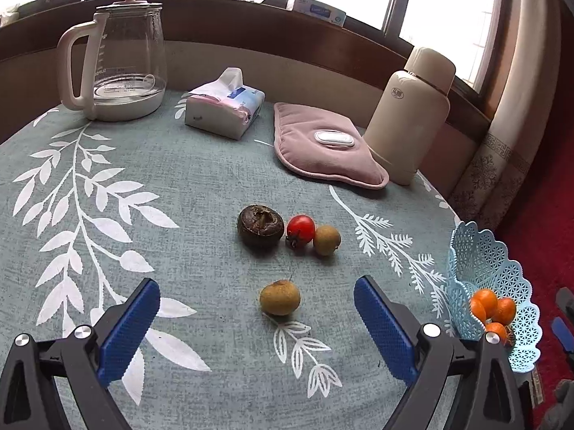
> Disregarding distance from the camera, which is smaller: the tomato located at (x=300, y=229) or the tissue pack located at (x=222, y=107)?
tomato
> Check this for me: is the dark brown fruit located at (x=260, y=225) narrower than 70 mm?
Yes.
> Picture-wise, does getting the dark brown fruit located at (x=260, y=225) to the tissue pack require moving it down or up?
up
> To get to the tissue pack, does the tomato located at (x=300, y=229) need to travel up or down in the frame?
up
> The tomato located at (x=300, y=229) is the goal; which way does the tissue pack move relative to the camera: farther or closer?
closer
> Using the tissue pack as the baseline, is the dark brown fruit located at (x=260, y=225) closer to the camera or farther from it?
closer
